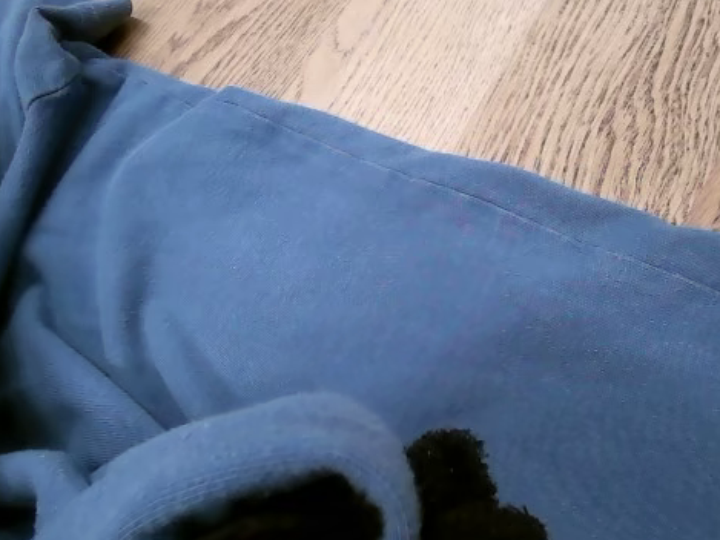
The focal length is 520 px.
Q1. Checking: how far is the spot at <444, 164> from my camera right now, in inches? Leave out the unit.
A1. 5.9

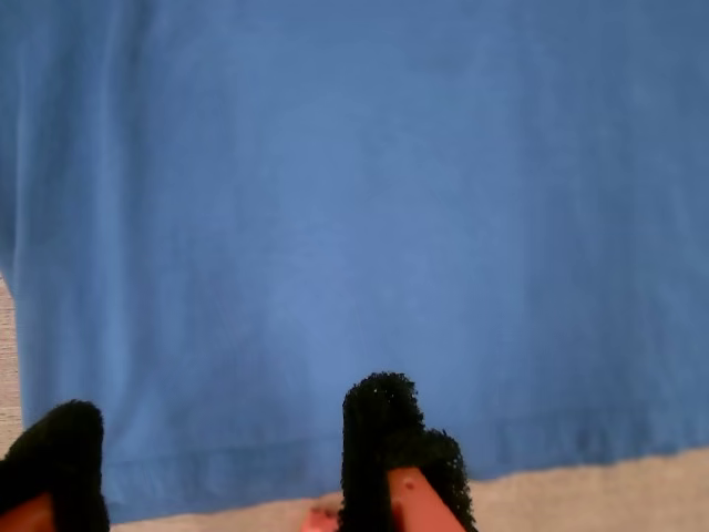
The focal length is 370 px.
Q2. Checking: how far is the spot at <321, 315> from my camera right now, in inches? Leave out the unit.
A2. 8.0

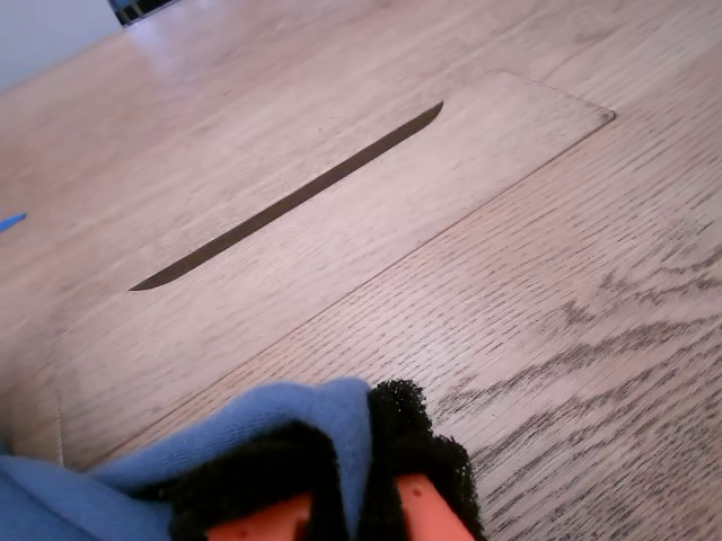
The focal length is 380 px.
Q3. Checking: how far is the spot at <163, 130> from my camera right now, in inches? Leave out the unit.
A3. 12.3

